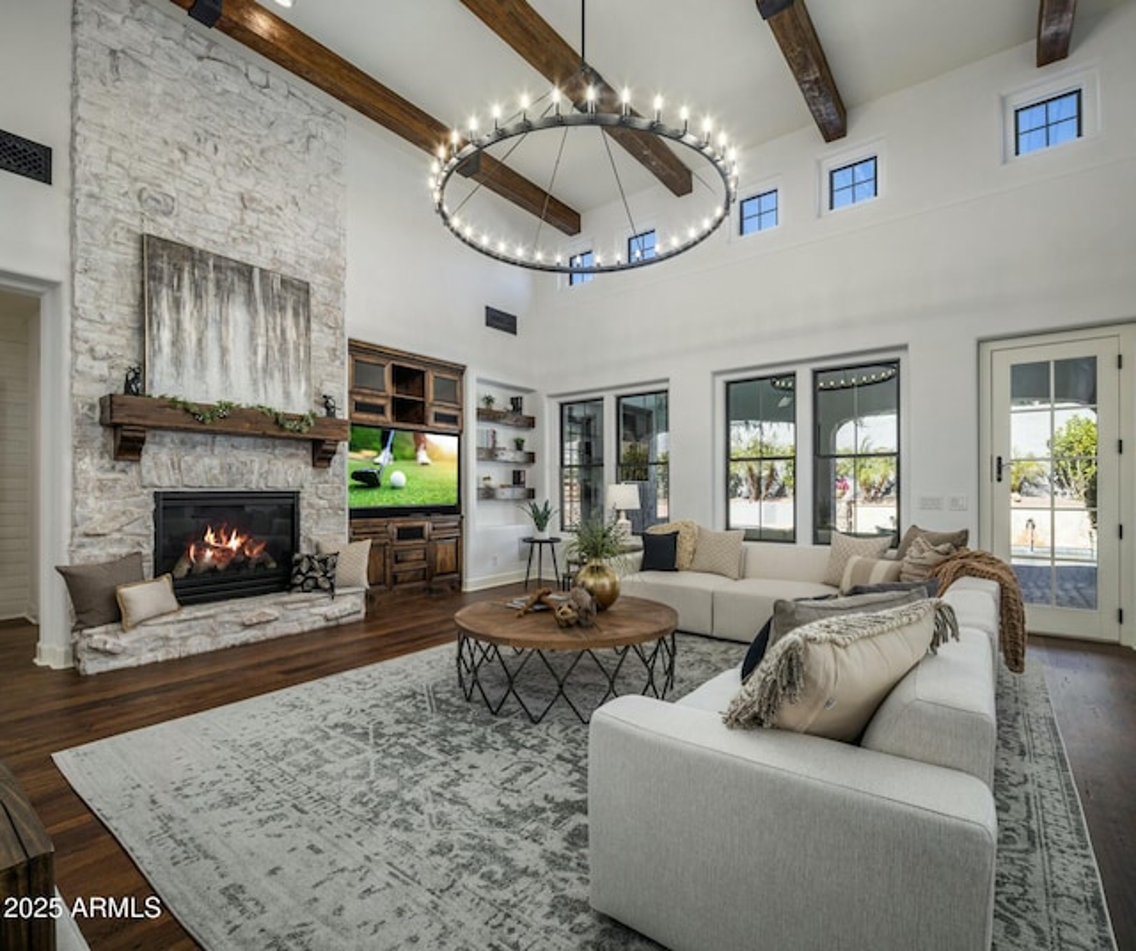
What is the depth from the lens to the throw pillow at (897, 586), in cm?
210.7
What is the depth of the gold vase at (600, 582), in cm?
340.2
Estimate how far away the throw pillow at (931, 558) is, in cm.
381.8
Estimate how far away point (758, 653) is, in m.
1.978
